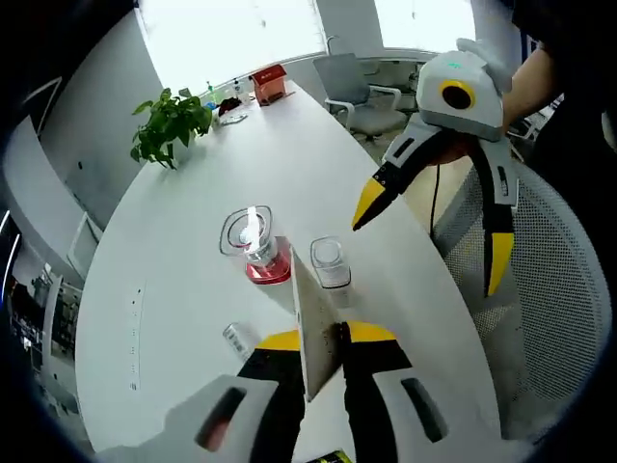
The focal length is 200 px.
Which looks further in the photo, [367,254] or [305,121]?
[305,121]

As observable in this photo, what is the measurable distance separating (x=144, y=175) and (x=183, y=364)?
1.14m

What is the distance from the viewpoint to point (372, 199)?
0.17 meters

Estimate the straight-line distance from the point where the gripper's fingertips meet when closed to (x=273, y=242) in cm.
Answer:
5.5

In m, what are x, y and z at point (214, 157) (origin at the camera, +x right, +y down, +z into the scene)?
(-0.348, -0.259, 0.626)

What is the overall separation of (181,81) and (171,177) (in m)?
1.74

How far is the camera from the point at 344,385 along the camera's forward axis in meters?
0.18

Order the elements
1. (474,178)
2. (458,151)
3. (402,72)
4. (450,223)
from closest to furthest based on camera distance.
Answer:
1. (458,151)
2. (474,178)
3. (450,223)
4. (402,72)

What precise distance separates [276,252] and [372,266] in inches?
6.57

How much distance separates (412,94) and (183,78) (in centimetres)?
240.9

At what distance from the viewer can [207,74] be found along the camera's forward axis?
143.6cm

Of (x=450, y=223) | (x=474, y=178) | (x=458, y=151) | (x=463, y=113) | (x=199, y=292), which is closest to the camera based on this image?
(x=463, y=113)

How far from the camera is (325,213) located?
0.35 m

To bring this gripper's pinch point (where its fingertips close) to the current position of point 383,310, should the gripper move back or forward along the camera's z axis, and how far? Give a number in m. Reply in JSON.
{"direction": "forward", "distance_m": 0.107}

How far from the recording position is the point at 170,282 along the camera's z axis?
0.33 meters

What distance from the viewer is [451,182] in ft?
4.42

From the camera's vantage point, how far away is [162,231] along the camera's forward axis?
17.23 inches

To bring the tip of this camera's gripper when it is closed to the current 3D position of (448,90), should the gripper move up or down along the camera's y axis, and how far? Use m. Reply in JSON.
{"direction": "up", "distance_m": 0.150}

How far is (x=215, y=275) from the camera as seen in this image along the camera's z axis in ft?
1.04

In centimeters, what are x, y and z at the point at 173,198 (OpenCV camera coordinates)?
(-44.6, -10.5, 53.3)

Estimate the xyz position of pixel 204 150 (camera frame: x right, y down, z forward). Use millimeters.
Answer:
(-444, -329, 705)

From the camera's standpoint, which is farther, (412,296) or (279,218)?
(279,218)

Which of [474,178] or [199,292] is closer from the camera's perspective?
[474,178]

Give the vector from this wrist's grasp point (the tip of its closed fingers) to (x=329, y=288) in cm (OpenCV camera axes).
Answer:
(1.7, 0.2, 5.8)

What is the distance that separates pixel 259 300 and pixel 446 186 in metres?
1.62

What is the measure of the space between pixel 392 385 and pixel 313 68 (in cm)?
238.8

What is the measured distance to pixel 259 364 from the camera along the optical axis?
0.216 feet
